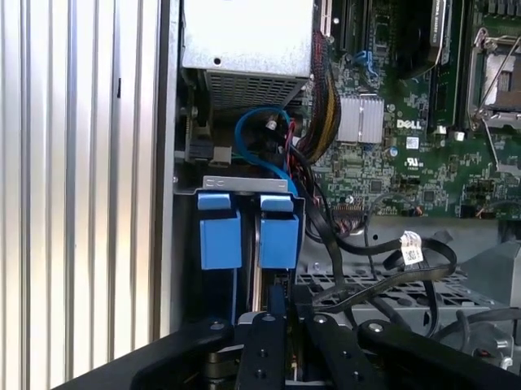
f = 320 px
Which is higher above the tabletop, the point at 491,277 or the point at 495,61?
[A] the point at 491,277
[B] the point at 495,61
[A] the point at 491,277
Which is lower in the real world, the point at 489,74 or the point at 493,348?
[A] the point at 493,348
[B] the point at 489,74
[B] the point at 489,74
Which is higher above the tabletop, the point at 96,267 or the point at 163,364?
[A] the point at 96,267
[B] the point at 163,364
[B] the point at 163,364
